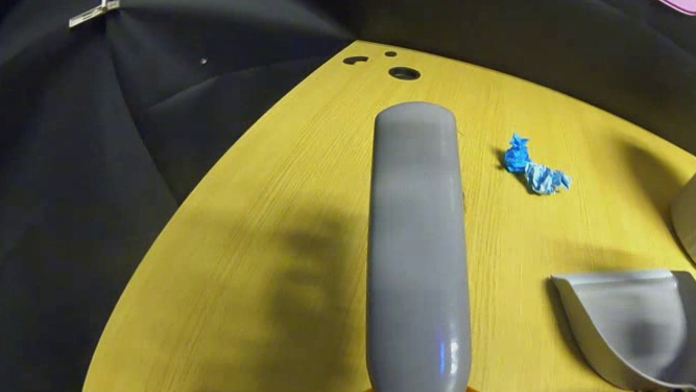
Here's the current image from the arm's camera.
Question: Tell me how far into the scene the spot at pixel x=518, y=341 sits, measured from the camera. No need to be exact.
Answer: Looks like 0.22 m.

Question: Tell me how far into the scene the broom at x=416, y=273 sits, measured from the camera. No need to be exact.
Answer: Looks like 0.10 m.

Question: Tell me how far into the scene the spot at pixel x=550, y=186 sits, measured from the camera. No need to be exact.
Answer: Looks like 0.34 m.

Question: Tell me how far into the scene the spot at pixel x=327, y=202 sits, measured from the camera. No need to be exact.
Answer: Looks like 0.32 m.

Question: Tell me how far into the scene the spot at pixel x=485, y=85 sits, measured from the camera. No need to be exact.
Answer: Looks like 0.55 m.

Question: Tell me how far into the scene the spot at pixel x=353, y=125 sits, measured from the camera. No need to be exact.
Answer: Looks like 0.42 m.

